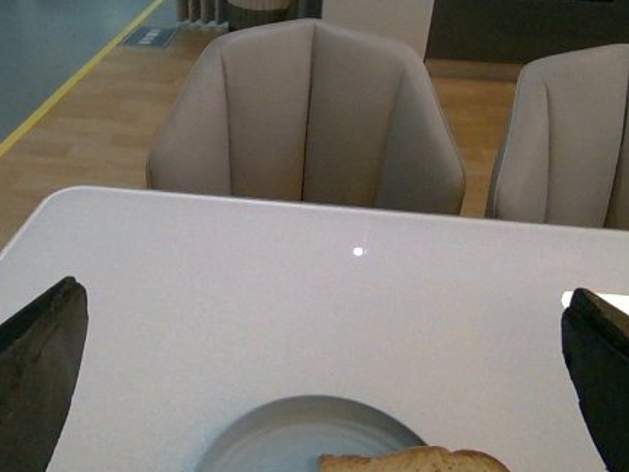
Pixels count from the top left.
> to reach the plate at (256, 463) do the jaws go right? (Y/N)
N.
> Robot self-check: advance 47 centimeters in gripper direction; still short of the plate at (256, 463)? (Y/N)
N.
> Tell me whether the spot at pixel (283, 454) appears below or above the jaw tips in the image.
Below.
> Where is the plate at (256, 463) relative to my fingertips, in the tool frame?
1.7 centimeters left / 33.9 centimeters down / 19.6 centimeters forward.
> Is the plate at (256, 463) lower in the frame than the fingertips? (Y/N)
Y.
